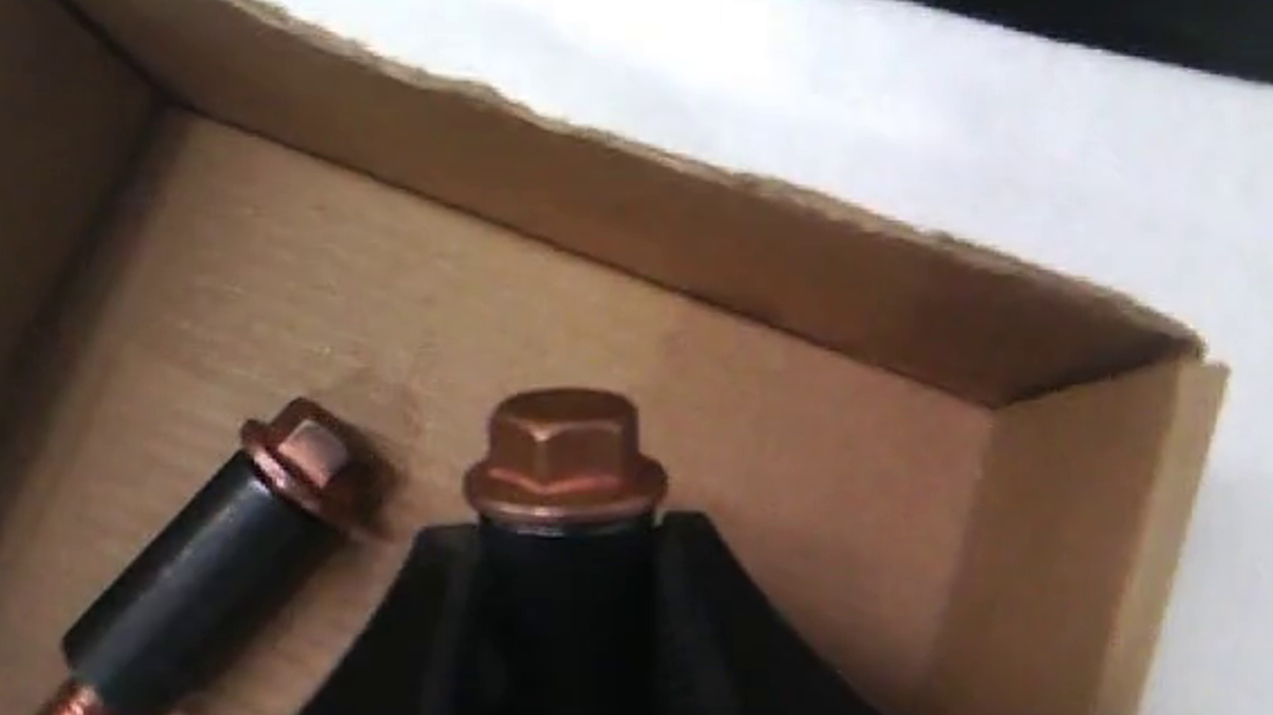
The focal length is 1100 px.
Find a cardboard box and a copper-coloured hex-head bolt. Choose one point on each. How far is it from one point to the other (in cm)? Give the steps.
Cardboard box: pixel (140, 210), depth: about 18.3 cm
Copper-coloured hex-head bolt: pixel (565, 464), depth: about 10.1 cm
Gap in the image plane: about 7.6 cm
Depth gap = 18.3 - 10.1 = 8.2 cm
Distance = sqrt(gap in the image plane^2 + depth gap^2) = sqrt(7.6^2 + 8.2^2) = 11.2 cm
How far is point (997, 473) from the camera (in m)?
0.16
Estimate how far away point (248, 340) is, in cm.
17.7
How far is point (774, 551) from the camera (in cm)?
16.6
